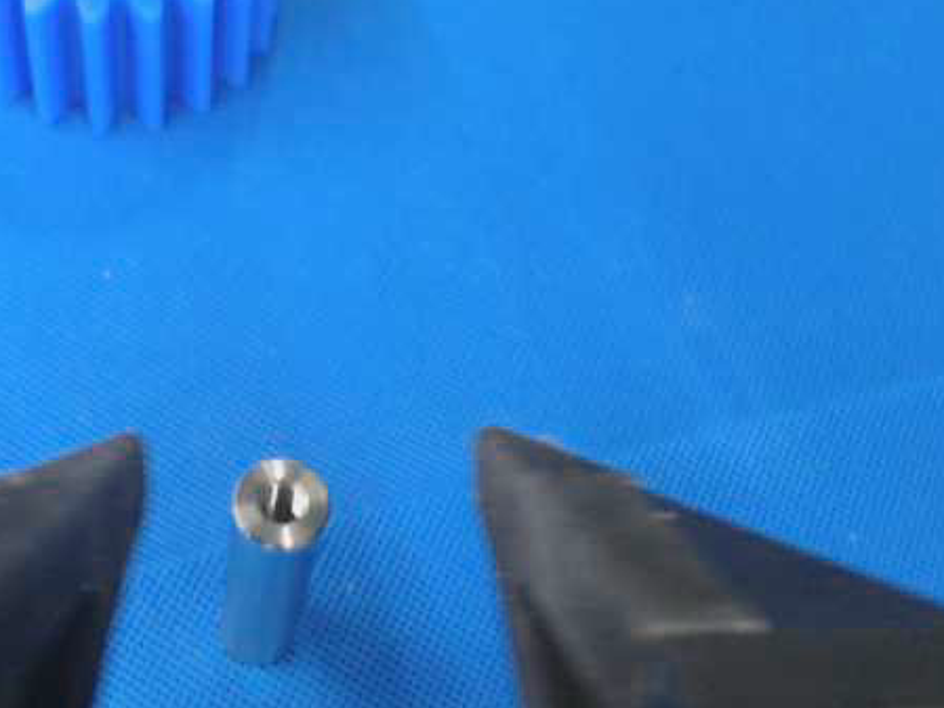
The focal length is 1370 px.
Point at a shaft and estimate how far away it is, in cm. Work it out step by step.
Location: (265, 561)
Edges: (229, 558), (312, 565)
Apparent size = √((312 - 229)² + (565 - 558)²) = 83 px
Physical size ≈ 1.1 cm
Depth = focal length × physical size / apparent size = 1370 × 1.1 / 83 = 18.2 cm
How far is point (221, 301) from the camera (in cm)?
23.3
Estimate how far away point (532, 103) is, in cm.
26.1
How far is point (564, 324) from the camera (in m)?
0.237
